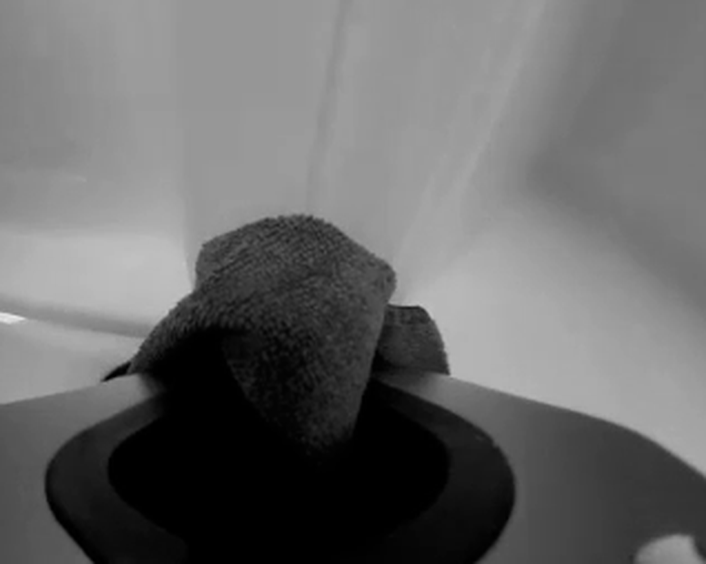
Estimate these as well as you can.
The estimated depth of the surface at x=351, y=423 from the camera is 7.4 centimeters.
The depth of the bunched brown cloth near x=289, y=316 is 7.0 centimeters.
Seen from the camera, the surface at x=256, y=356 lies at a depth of 6.9 centimeters.
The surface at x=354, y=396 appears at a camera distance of 7.5 centimeters.
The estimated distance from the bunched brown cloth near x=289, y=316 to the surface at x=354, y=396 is 2.3 centimeters.
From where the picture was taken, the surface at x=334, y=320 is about 7.4 centimeters away.
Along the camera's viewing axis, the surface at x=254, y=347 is 6.8 centimeters out.
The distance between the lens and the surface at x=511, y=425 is 5.9 centimeters.
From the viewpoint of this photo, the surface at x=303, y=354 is 7.0 centimeters away.
